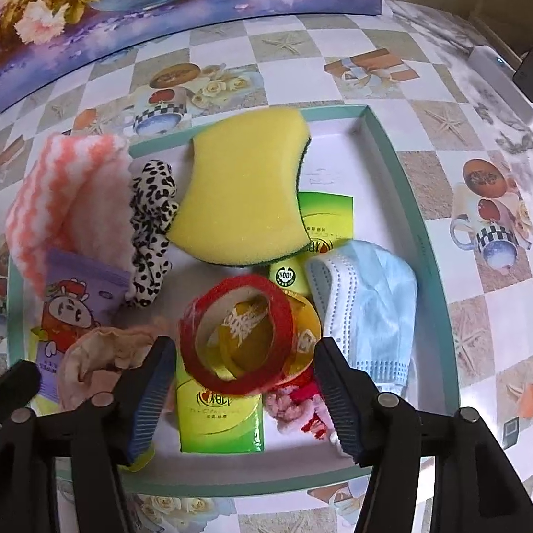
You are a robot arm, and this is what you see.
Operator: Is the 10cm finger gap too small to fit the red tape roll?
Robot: no
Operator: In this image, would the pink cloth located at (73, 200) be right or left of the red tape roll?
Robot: left
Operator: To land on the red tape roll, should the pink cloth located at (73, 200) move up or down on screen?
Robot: down
